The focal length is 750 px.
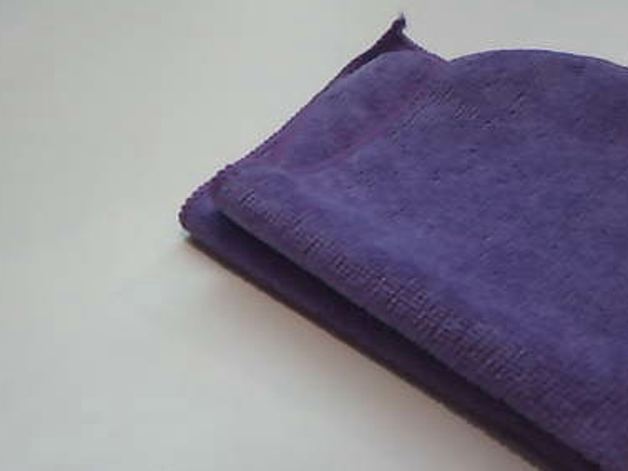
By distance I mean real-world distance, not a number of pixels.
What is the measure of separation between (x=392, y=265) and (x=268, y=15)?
0.205 metres

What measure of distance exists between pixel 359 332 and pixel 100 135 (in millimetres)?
145

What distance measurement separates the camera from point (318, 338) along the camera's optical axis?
0.768ft

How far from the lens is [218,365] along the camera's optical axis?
0.741 feet

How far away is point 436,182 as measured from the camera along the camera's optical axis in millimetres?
267

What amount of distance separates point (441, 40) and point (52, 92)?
181 millimetres

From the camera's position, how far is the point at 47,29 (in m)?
0.365

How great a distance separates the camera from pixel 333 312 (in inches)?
9.19

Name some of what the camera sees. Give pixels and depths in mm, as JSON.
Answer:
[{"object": "cloth", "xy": [507, 230], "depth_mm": 246}]

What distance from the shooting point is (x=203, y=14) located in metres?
0.377

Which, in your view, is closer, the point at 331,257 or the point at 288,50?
the point at 331,257

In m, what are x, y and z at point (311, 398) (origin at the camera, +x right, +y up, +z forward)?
(-0.001, -0.047, 0.219)

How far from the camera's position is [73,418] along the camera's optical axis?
212 mm

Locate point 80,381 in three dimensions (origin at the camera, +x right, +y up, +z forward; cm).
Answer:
(-6.9, -4.3, 22.0)

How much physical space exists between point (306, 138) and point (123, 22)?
14.9 centimetres

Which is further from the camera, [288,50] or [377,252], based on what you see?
[288,50]

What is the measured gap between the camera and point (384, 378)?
0.225m

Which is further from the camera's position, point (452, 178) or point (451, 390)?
point (452, 178)
